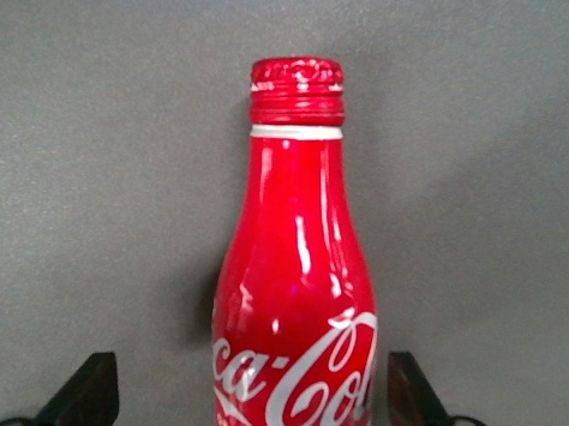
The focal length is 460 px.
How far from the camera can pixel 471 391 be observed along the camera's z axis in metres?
0.184

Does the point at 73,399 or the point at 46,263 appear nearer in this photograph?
the point at 73,399

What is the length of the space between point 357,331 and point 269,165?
0.166 ft

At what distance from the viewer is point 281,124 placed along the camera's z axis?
12.3 centimetres

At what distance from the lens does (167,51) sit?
0.154 metres

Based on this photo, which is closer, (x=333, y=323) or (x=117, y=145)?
(x=333, y=323)

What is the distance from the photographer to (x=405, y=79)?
159 millimetres

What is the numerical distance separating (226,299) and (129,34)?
3.71 inches

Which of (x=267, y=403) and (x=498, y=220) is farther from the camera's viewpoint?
(x=498, y=220)

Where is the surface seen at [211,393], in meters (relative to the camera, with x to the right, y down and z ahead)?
(-0.028, 0.069, 0.178)

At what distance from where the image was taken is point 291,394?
120mm

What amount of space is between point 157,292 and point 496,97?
140mm

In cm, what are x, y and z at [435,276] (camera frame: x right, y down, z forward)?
(5.6, 2.4, 17.4)

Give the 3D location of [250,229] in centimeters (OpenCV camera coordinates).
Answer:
(-0.9, 0.5, 12.7)

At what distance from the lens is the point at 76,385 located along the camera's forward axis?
0.386 feet

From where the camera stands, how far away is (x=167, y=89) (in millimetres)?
156

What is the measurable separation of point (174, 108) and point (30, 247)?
73 millimetres

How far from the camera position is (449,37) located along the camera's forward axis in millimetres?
157

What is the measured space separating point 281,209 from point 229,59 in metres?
0.063

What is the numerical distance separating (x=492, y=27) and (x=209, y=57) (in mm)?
98

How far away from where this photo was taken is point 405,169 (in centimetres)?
16.5
